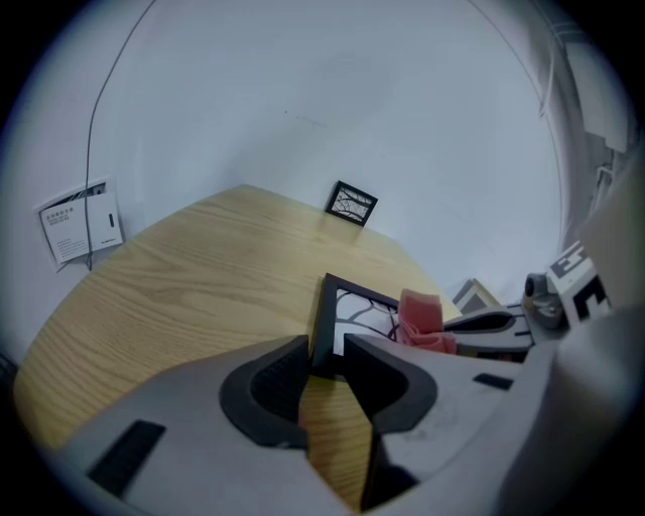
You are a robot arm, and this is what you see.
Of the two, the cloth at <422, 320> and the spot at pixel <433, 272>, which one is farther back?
The spot at pixel <433, 272>.
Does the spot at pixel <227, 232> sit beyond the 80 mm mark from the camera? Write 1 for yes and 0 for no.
1
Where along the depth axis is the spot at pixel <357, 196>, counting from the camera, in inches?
Approximately 18.5 in.
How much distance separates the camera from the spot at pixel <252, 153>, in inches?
Approximately 14.9 in.
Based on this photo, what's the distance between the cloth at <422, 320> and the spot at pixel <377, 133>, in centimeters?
Approximately 50.7 cm.
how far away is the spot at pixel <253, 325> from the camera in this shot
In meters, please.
Approximately 0.108 m.
